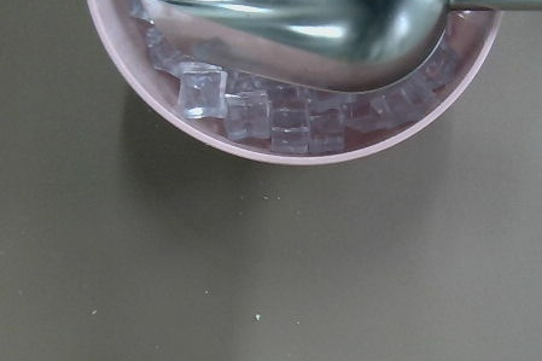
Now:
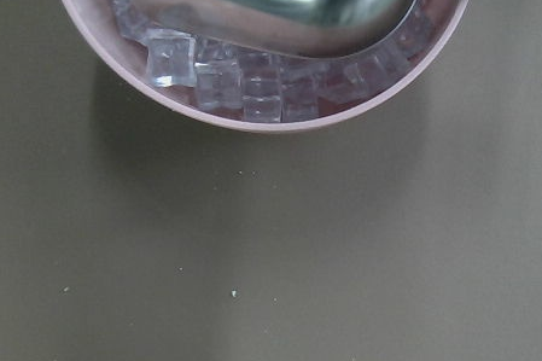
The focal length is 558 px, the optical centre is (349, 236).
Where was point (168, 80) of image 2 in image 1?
[199, 112]
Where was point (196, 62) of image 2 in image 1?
[226, 93]
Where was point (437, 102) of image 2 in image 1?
[459, 128]
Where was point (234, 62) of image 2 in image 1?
[263, 93]
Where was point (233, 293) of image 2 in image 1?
[257, 317]
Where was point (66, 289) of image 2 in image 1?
[94, 311]
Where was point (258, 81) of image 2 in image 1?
[287, 112]
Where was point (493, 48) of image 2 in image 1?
[514, 76]
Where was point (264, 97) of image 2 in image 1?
[293, 127]
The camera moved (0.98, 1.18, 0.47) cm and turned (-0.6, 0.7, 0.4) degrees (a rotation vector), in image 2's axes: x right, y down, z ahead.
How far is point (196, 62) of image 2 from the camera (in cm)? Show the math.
Same point in image 1: (226, 93)
Lens distortion: small
Corrected for the turn = (226, 93) rotated by (0.6, -0.7, -0.4) degrees = (217, 87)
Disparity in y = 87 - 62 = 25 px
Pixels from centre = 87 - 236 = -149 px
Depth = (focal length × move down - pixels from centre × move ahead) / disparity = (558 × 1.18 - (-149) × 0.47) / 25 = (658.44 - (-70.03)) / 25 = 728.47 / 25 = 29.1 cm
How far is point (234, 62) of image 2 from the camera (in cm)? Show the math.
Same point in image 1: (263, 93)
Lens distortion: small
Corrected for the turn = (263, 93) rotated by (0.6, -0.7, -0.4) degrees = (255, 87)
Disparity in y = 87 - 62 = 25 px
Pixels from centre = 87 - 236 = -149 px
Depth = (focal length × move down - pixels from centre × move ahead) / disparity = (558 × 1.18 - (-149) × 0.47) / 25 = (658.44 - (-70.03)) / 25 = 728.47 / 25 = 29.1 cm
